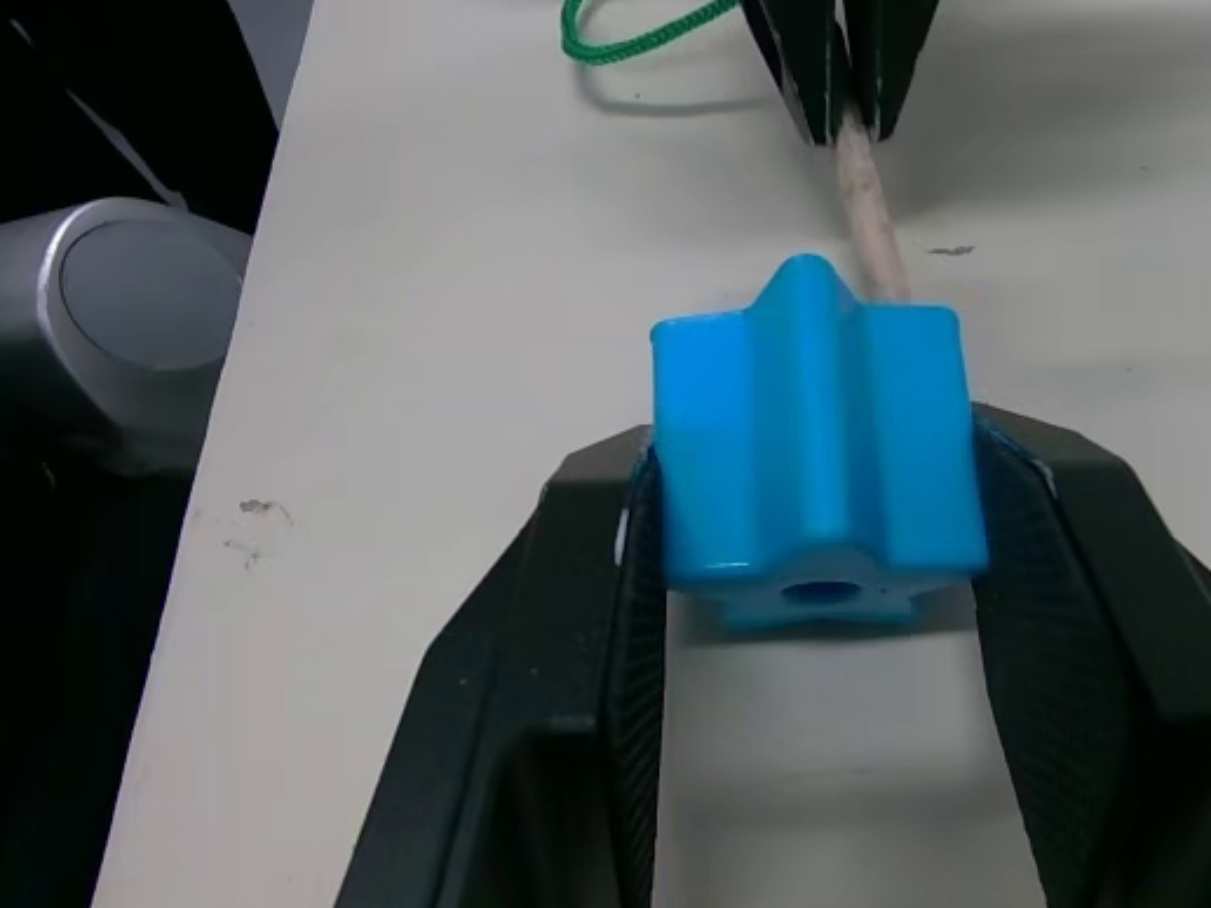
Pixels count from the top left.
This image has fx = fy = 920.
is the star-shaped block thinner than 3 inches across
yes
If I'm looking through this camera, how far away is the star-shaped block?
3.0 inches
